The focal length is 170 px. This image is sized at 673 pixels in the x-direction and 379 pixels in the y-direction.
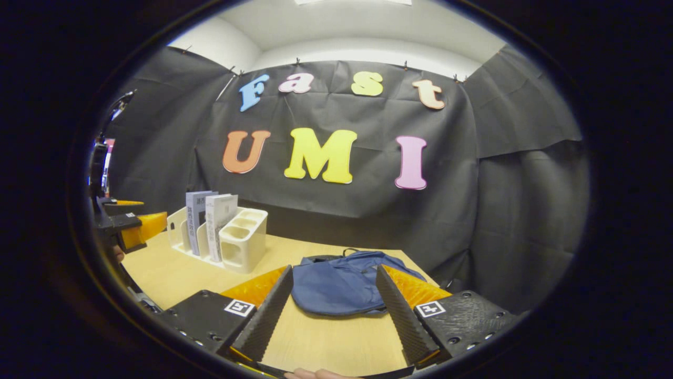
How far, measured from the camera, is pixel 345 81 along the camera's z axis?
2.684 feet

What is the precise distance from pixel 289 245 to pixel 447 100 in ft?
4.362

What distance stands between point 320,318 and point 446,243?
30.05 inches

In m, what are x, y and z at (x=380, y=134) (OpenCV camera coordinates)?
(0.246, -0.420, 0.815)

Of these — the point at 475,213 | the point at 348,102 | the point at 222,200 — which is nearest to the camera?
the point at 222,200

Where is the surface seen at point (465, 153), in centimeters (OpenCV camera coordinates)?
(72.4, -32.1, 71.2)

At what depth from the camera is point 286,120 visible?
863mm

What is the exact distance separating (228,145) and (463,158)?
4.500 feet

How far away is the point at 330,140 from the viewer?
0.845 m

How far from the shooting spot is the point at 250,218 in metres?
0.565

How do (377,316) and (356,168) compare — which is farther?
(356,168)

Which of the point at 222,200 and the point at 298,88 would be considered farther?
the point at 298,88

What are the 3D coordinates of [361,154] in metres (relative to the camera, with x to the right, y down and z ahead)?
(0.142, -0.290, 0.829)

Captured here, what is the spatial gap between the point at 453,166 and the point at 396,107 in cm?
48.3

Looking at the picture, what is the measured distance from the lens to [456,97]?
685 mm

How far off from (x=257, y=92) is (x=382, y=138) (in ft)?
3.014

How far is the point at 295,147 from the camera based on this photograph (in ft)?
2.825

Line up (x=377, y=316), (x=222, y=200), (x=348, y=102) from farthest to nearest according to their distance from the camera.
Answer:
(x=348, y=102) > (x=222, y=200) > (x=377, y=316)

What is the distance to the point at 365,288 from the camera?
14.86 inches

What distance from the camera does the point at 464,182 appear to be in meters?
0.718

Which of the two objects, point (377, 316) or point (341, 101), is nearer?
point (377, 316)

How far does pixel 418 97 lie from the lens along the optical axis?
759 millimetres

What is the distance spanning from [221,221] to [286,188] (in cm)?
45.5
